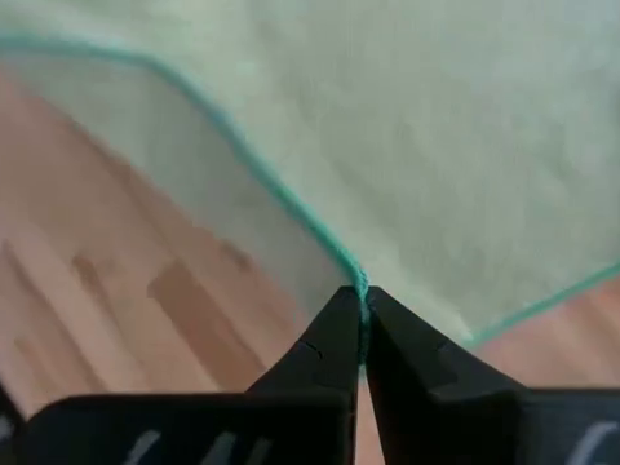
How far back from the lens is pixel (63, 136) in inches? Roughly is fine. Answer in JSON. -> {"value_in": 14}
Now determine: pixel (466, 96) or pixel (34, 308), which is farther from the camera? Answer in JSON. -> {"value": "pixel (34, 308)"}
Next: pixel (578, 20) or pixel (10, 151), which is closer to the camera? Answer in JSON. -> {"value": "pixel (578, 20)"}
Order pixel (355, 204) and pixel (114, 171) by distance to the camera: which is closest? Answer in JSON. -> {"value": "pixel (355, 204)"}
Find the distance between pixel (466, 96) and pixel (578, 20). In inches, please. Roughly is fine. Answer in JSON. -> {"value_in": 3}
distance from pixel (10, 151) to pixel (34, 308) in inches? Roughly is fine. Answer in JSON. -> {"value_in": 5}
